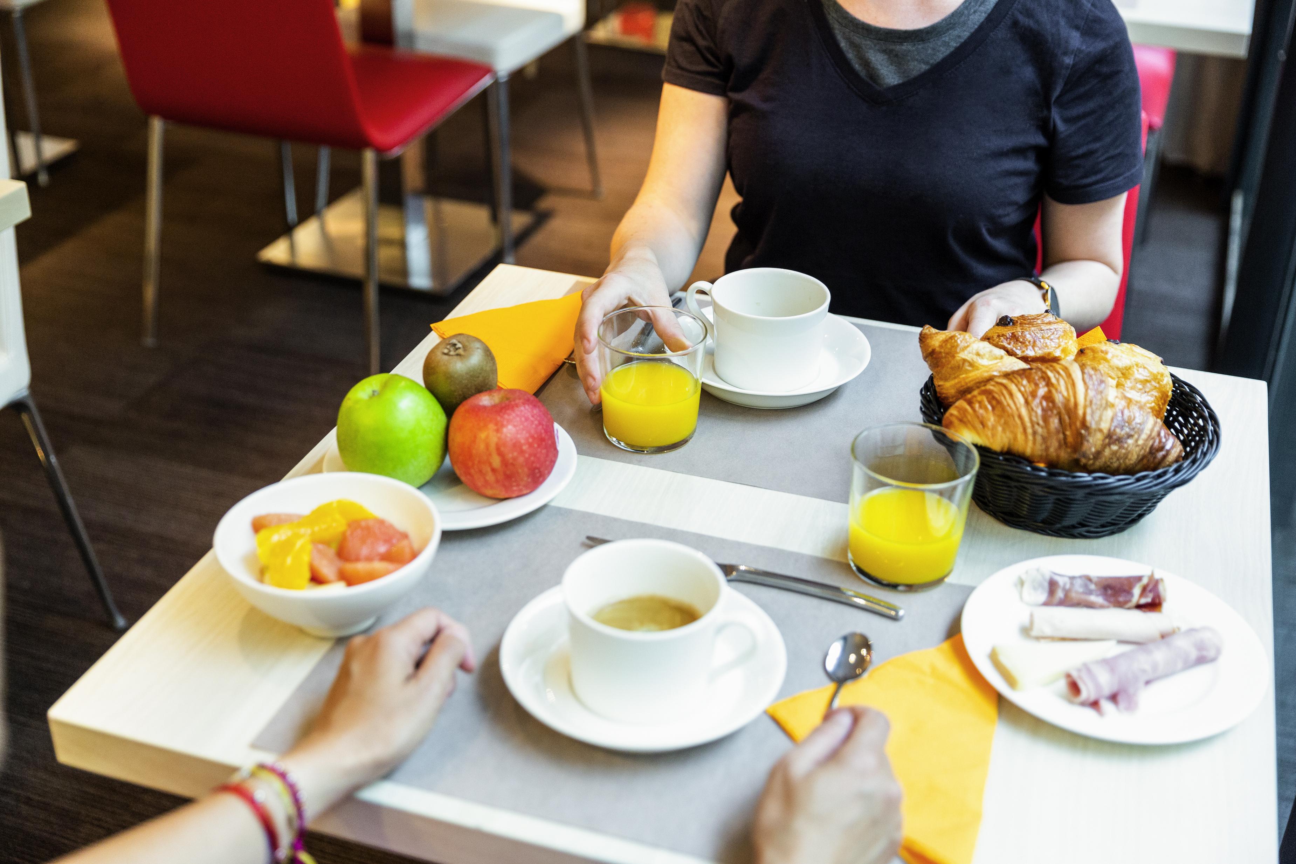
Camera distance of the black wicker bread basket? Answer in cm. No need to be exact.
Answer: ~106 centimeters.
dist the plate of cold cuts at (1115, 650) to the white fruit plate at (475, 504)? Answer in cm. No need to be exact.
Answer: ~42 centimeters.
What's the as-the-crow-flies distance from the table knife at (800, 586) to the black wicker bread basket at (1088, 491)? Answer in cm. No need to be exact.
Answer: ~19 centimeters.
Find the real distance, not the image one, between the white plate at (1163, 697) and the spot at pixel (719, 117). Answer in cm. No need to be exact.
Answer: ~76 centimeters.
